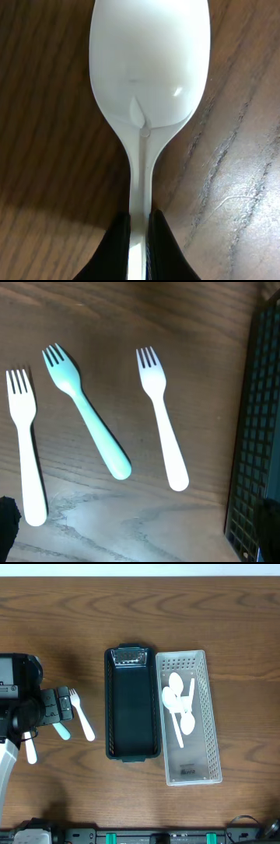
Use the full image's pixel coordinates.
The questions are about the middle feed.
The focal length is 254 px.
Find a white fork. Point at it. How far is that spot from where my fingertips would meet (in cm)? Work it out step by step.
Where the fingertips would meet: at (131, 512), depth ≈ 9.5 cm
White fork: at (26, 446), depth ≈ 26.2 cm
Forward = object depth − fingertip depth = 26.2 − 9.5 = 16.7 cm
Right of the fingertips ≈ -11.0 cm
Down from the fingertips ≈ -0.9 cm
Straight-line distance = √(forward² + right² + down²) = √(16.7² + (-11.0)² + (-0.9)²) = 20.0 cm
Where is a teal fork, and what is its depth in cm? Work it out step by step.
Position in the image: (86, 410)
Edge pixels: (49, 345), (124, 479)
Size in pixels = √((124 − 49)² + (479 − 345)²) = 154 px
True size ≈ 16.1 cm
Distance = focal length × true size / size in pixels = 254 × 16.1 / 154 = 26.6 cm
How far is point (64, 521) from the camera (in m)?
0.269
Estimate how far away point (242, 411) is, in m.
0.277
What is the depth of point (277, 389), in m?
0.213
